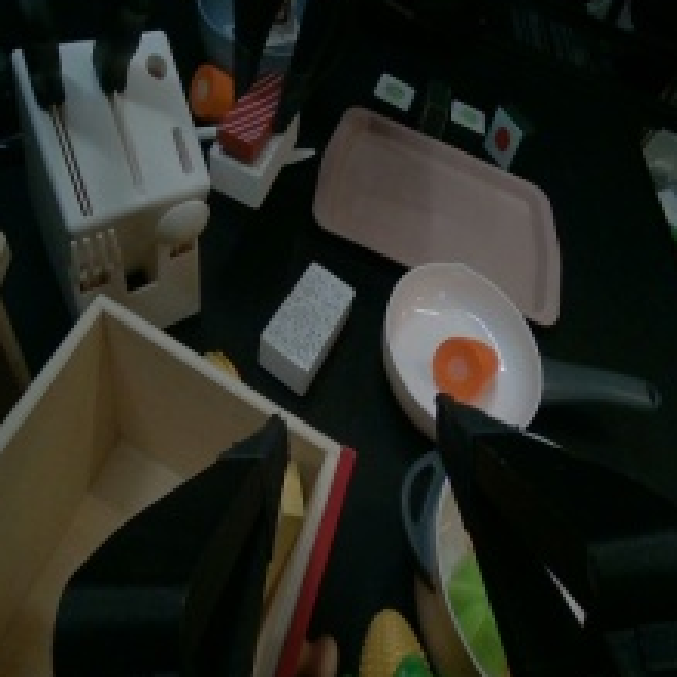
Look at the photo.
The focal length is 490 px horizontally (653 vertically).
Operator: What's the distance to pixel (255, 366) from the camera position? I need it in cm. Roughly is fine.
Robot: 25cm.
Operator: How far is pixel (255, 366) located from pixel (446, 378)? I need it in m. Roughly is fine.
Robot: 0.10m.
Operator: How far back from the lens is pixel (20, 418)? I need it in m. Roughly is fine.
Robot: 0.14m.
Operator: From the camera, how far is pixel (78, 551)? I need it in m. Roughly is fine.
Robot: 0.19m.
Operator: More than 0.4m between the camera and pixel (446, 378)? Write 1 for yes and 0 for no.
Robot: 0
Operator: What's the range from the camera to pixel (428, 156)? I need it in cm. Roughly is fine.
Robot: 35cm.
